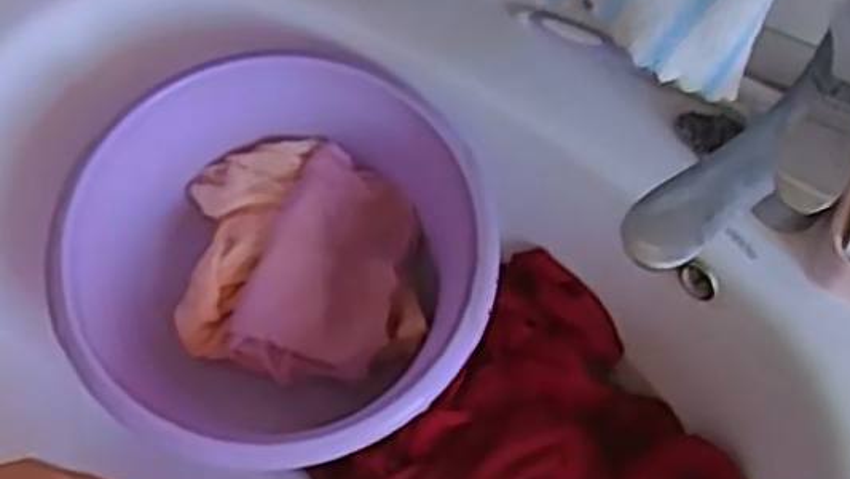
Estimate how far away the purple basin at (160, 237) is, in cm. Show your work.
Edges: (48, 262), (499, 262)
Real size ≈ 28.0 cm
Size in pixels = 499 - 48 = 451 px
Focal length ≈ 1040 px
Depth = focal length · real size / size in pixels = 1040 · 28.0 / 451 = 64.6 cm
